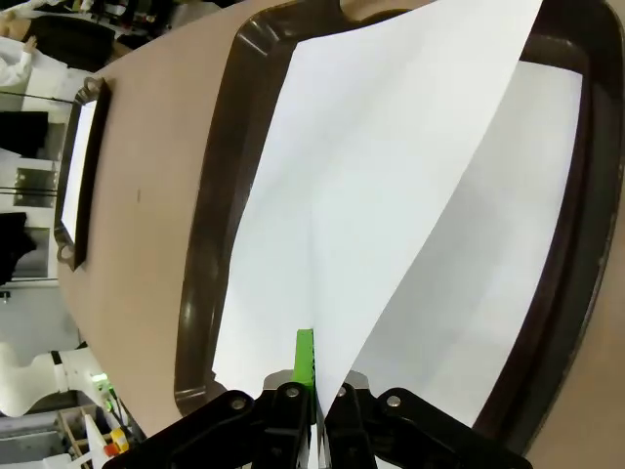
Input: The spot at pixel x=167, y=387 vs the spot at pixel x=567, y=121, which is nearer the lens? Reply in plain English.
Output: Of the spot at pixel x=167, y=387 and the spot at pixel x=567, y=121, the shallower in depth is the spot at pixel x=567, y=121.
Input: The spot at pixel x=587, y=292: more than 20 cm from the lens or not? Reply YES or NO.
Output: NO
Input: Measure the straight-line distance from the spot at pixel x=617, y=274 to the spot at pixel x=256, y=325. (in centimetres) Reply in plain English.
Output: The real-world distance between the spot at pixel x=617, y=274 and the spot at pixel x=256, y=325 is approximately 24.6 cm.
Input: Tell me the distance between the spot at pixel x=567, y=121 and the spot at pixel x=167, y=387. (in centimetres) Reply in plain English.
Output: The spot at pixel x=567, y=121 and the spot at pixel x=167, y=387 sit about 46.3 cm from each other.
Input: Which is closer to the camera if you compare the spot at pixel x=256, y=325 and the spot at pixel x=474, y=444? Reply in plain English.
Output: The nearer to the camera, of the spot at pixel x=256, y=325 and the spot at pixel x=474, y=444, is the spot at pixel x=474, y=444.
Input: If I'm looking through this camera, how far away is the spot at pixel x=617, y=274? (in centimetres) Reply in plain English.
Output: The spot at pixel x=617, y=274 is at a depth of 12.4 cm.
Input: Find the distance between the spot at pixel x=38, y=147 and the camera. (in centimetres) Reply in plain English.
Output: Measured from the camera, the spot at pixel x=38, y=147 is 315.6 cm away.
